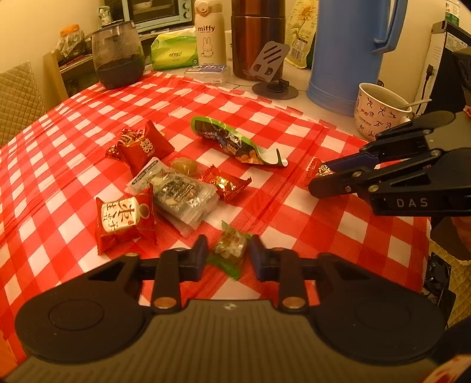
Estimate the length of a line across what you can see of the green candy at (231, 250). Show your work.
Actual size ~ 2.3 cm
Opposite edges: (215, 245), (244, 255)
Apparent size = sqrt((244 - 215)**2 + (255 - 245)**2) = 31 px
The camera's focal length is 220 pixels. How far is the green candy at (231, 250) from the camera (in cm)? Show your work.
Depth = focal length * actual size / apparent size = 220 * 2.3 / 31 = 16.3 cm
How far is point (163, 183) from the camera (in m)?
0.20
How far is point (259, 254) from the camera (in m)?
0.11
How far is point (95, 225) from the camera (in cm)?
18.2
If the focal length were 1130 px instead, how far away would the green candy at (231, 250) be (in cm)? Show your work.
Depth = focal length * actual size / apparent size = 1130 * 2.3 / 31 = 83.8 cm
